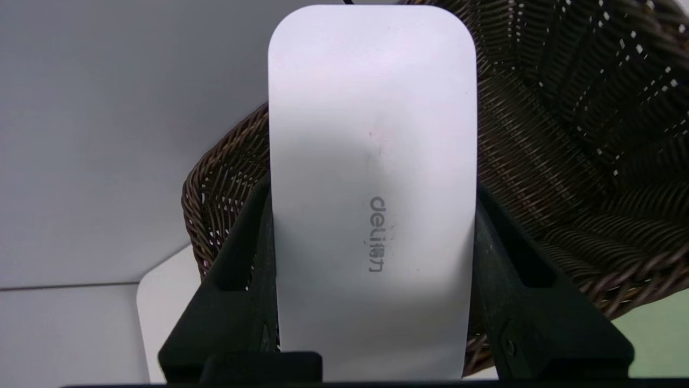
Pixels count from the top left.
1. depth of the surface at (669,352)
8.2 in.
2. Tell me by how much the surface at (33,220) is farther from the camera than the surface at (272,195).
6.8 in.
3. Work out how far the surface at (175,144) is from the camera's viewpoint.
10.4 in.
